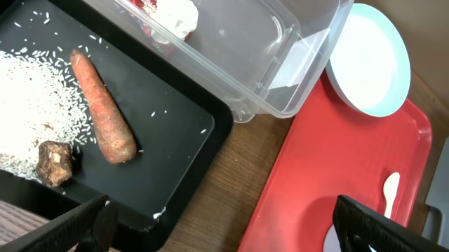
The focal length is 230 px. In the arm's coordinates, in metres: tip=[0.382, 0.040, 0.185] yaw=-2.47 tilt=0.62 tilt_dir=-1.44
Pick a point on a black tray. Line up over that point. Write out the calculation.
Black tray: at (151, 183)
Going straight down, the gripper lands at: (168, 163)
Offset right in the picture ~ -0.019 m
Offset up in the picture ~ -0.022 m
Picture right, in the arm's axes = (cos(yaw), sin(yaw)) = (cos(-2.47), sin(-2.47)) = (-0.783, -0.622)
Picture up, in the arm's axes = (-sin(yaw), cos(yaw)) = (0.622, -0.783)
Move = offset right * picture right + offset up * picture up = -0.019 * (-0.783, -0.622) + (-0.022) * (0.622, -0.783) = (0.001, 0.029) m
Target = tip + move = (0.382, 0.040) + (0.001, 0.029) = (0.383, 0.069) m
Length of the move = sqrt(0.001**2 + 0.029**2) = 0.029 m
Already lined up (within 0.02 m)? 0.029 >= 0.02, so no
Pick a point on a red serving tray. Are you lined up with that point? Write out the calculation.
Red serving tray: at (346, 148)
Going straight down, the gripper lands at: (168, 163)
Offset right in the picture ~ 0.291 m
Offset up in the picture ~ 0.019 m
Picture right, in the arm's axes = (cos(yaw), sin(yaw)) = (cos(-2.47), sin(-2.47)) = (-0.783, -0.622)
Picture up, in the arm's axes = (-sin(yaw), cos(yaw)) = (0.622, -0.783)
Move = offset right * picture right + offset up * picture up = 0.291 * (-0.783, -0.622) + 0.019 * (0.622, -0.783) = (-0.216, -0.196) m
Target = tip + move = (0.382, 0.040) + (-0.216, -0.196) = (0.166, -0.156) m
Length of the move = sqrt((-0.216)**2 + (-0.196)**2) = 0.292 m
Lined up (within 0.02 m)? 0.292 >= 0.02, so no
